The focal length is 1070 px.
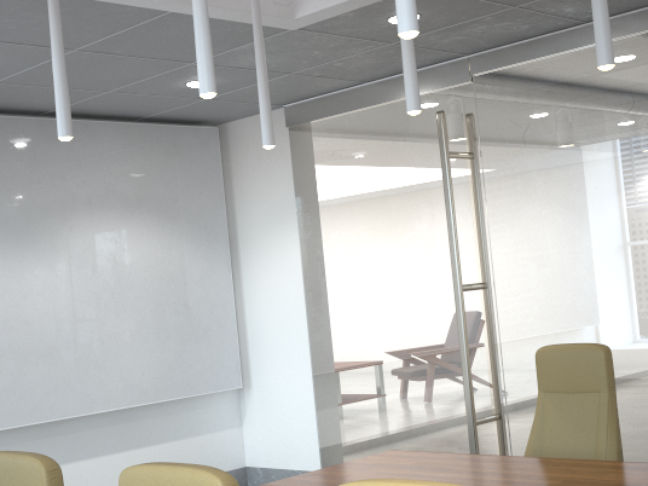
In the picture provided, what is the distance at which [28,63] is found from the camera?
7.03 meters

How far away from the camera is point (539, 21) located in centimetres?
744

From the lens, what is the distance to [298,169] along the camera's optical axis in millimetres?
9608

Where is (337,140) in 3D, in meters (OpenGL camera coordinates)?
(0.12, 0.88, -9.28)

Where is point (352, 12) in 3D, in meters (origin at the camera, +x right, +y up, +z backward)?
(0.17, 1.42, -6.65)

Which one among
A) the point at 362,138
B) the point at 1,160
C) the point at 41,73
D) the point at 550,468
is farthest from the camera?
the point at 362,138

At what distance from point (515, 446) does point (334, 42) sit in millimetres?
3314

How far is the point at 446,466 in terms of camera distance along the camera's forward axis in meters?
5.35

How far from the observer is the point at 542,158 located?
7961 millimetres

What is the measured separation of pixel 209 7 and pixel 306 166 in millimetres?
3504

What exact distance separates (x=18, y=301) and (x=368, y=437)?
3139mm

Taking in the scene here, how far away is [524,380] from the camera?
26.6ft

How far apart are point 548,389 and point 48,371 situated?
168 inches

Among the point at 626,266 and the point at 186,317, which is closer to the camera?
the point at 626,266

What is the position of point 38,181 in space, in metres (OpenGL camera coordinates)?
(-2.32, 0.50, -8.58)

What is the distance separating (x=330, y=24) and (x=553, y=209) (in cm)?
223

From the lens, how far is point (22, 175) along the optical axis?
8.48 meters

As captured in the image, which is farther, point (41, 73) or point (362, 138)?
point (362, 138)

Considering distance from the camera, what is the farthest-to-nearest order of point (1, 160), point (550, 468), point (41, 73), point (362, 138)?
point (362, 138), point (1, 160), point (41, 73), point (550, 468)

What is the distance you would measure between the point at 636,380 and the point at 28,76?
472cm

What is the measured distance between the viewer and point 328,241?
30.8 ft

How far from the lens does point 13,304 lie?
831cm
